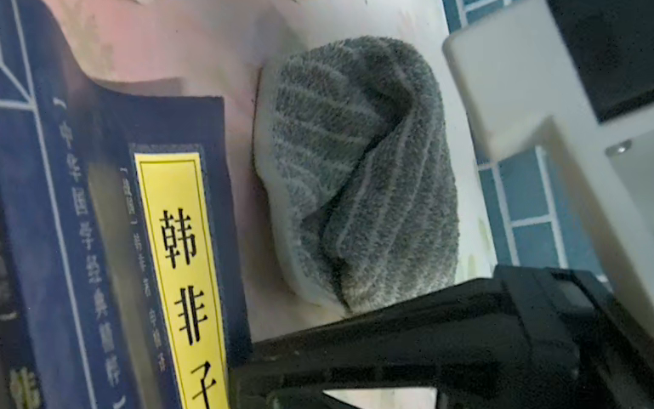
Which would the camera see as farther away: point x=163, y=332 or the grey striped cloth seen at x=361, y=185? The grey striped cloth seen at x=361, y=185.
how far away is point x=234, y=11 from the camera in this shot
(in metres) 0.233 meters.
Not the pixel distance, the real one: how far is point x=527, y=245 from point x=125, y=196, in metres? 0.608 meters.
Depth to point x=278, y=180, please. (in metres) 0.229 meters.
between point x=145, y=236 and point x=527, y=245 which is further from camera Point x=527, y=245.
